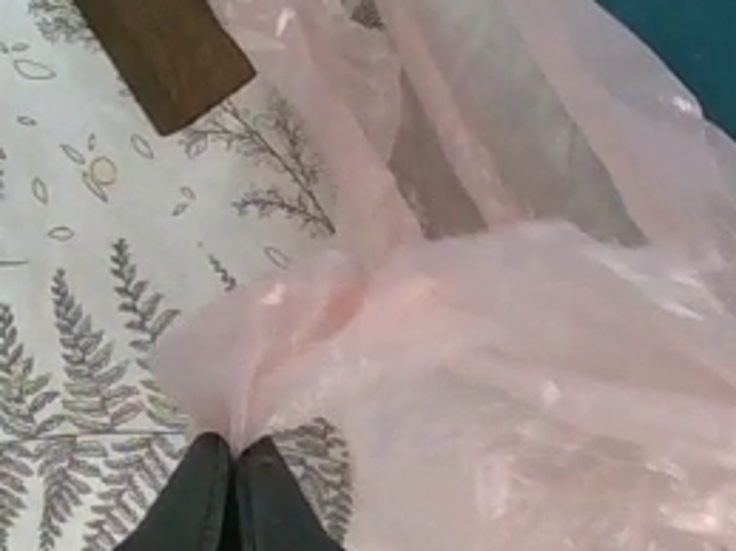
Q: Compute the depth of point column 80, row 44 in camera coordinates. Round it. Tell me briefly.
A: Depth: 32 cm.
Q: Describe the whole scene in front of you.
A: A thin, see-through pink plastic sheet or bag lies crumpled across a pale surface printed with ferns, sprigs and small leaf shapes. My dark gripper tips are at the bottom, right at the edge of the plastic. A brown, wooden-looking piece pokes in at the top left, and a teal area shows in the top right corner.
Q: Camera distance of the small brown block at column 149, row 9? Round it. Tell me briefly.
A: Its depth is about 32 cm.
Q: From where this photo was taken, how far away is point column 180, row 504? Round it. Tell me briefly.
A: 12 cm or so.
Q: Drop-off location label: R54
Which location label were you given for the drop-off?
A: R54
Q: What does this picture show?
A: It shows dark gripper tips at the edge of a crumpled, translucent pink plastic sheet or bag on a pale surface with a plant pattern.
